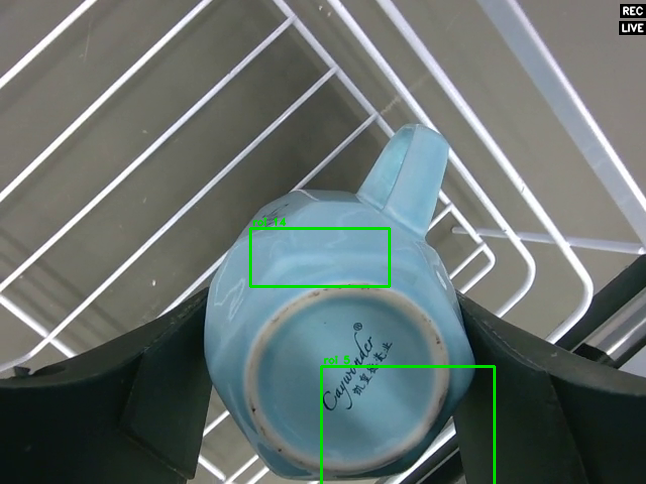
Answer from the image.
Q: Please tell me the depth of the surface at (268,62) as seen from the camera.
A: The camera is 199 millimeters from the surface at (268,62).
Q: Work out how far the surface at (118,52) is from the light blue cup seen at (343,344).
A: It's about 184 millimeters.
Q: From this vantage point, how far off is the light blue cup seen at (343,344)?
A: I'd say 89 millimeters.
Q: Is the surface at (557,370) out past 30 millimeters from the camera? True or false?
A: true
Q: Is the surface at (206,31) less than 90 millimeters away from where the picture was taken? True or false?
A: false
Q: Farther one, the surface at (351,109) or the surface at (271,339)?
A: The surface at (351,109) lies farther out.
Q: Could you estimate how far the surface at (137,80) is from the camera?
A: Its depth is about 192 millimeters.
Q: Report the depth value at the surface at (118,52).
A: Looks like 188 millimeters.
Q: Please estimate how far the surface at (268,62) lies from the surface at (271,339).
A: 160 millimeters or so.
